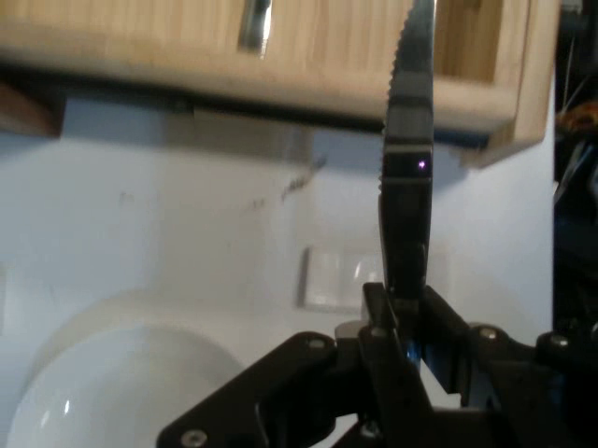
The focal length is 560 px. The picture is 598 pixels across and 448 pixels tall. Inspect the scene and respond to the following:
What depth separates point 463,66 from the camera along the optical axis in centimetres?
36.6

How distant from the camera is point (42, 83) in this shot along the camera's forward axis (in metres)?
0.34

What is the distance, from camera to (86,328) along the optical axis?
40.6 centimetres

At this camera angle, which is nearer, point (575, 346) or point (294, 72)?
point (575, 346)

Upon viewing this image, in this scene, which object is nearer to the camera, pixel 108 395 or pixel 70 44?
pixel 70 44

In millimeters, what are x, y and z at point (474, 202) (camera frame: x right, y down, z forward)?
(129, -16, 419)

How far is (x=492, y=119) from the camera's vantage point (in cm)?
31.1

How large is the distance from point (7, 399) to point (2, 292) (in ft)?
0.24

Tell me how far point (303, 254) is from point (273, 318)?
5.2 centimetres

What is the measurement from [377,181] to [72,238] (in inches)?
8.88

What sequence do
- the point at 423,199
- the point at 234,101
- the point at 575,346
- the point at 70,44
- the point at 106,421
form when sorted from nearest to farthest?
the point at 575,346
the point at 423,199
the point at 70,44
the point at 234,101
the point at 106,421

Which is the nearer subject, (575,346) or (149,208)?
(575,346)

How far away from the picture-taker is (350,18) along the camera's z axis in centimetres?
40.2

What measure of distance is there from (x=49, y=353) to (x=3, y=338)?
0.03 metres

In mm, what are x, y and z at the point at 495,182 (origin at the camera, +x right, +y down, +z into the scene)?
(145, -30, 421)

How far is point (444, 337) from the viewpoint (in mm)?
150

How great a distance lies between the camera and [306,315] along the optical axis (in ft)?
1.35

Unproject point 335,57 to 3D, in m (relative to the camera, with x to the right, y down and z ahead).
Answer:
(0.026, -0.118, 0.401)

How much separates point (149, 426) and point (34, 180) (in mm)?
195

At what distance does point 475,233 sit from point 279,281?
148 mm

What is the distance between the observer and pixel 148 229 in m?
0.41

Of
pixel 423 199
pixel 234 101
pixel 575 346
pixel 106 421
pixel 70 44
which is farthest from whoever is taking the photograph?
pixel 106 421

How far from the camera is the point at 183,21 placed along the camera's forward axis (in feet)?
1.31
